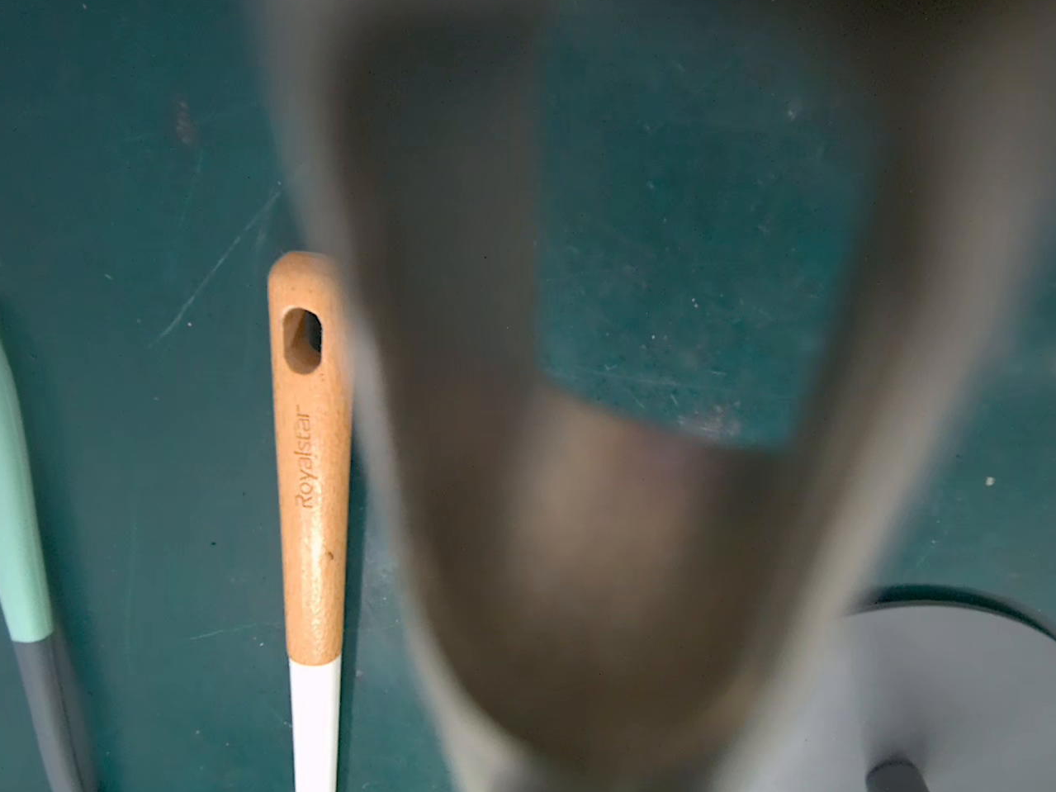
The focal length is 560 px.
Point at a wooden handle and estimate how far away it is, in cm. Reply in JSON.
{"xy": [302, 288], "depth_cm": 14.2}
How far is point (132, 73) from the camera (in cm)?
14.1
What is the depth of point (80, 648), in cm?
21.5
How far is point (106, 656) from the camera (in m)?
0.215
